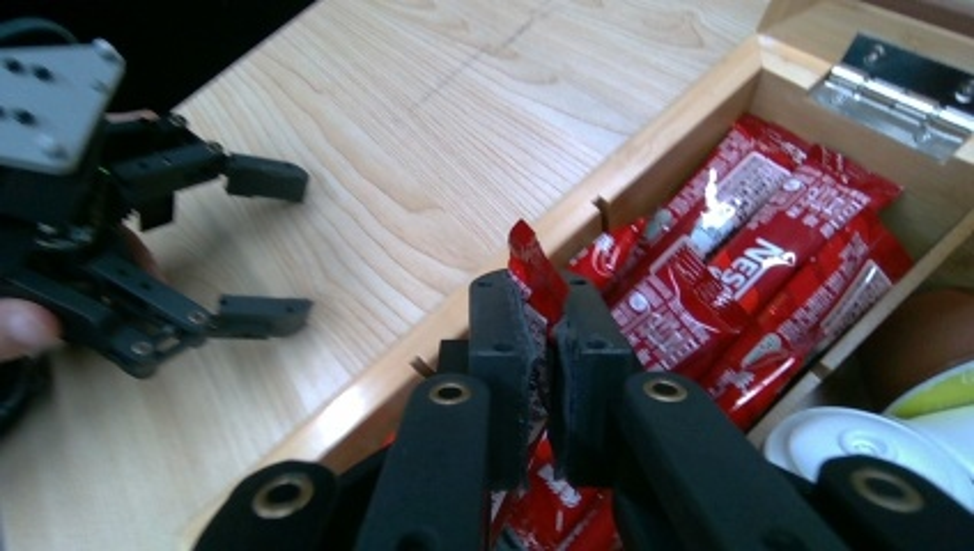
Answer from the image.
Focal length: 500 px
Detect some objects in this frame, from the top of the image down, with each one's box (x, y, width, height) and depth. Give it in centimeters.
- wooden box: [266, 0, 708, 471], 15.1 cm
- brown egg: [857, 289, 117, 120], 13.2 cm
- white plastic lid: [763, 406, 211, 106], 11.0 cm

